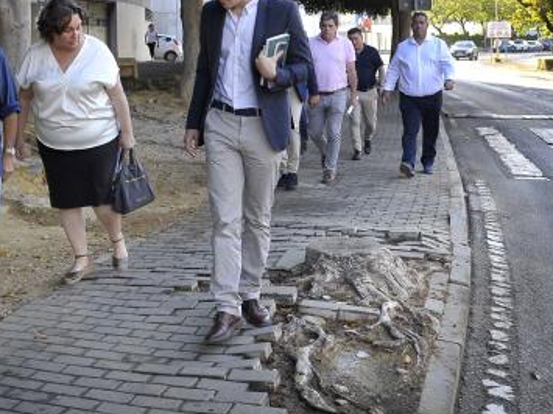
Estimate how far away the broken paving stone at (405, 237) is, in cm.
622.9
